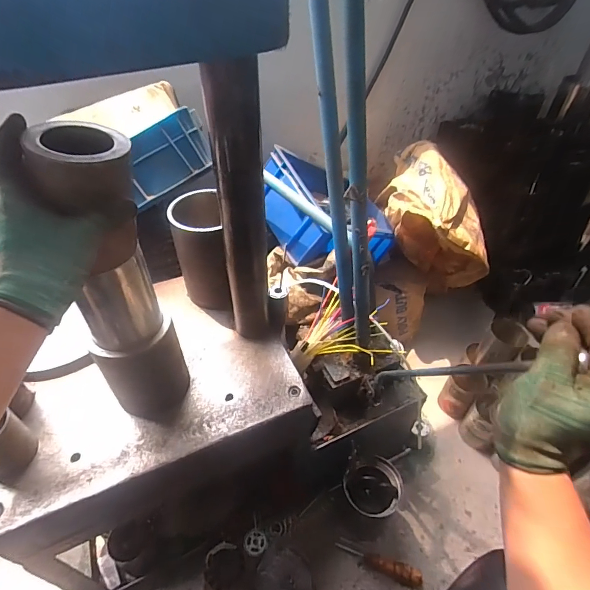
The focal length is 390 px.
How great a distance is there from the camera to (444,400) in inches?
42.25

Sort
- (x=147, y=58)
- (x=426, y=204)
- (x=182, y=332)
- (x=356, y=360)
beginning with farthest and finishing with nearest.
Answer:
(x=426, y=204)
(x=356, y=360)
(x=182, y=332)
(x=147, y=58)

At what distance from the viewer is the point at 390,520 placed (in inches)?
34.81

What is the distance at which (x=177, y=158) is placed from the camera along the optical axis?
748 mm

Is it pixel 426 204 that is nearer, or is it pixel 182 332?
pixel 182 332

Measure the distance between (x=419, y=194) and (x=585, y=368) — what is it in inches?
31.05

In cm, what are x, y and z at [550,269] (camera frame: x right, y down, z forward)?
(94.1, -9.5, 141.7)

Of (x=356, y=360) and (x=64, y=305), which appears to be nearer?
(x=64, y=305)

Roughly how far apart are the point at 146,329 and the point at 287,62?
0.952 meters

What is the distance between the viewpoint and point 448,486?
3.122 feet

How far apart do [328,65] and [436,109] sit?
0.994 m

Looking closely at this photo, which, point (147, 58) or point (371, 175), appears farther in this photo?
point (371, 175)

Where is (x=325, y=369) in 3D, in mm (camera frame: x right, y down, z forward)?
(59, 146, 751)

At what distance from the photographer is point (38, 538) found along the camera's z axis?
531mm

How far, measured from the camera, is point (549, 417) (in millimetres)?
306

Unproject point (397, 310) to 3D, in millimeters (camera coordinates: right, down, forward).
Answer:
(312, 47, 1168)

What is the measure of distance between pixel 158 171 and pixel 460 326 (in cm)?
122.1

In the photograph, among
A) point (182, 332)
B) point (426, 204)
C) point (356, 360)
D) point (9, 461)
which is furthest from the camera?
point (426, 204)

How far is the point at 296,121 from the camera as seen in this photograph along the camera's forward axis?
1182 mm

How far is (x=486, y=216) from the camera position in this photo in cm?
137.8

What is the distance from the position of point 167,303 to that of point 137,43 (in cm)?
48.8

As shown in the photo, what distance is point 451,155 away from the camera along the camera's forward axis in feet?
4.722

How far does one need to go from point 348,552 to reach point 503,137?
134.2 cm
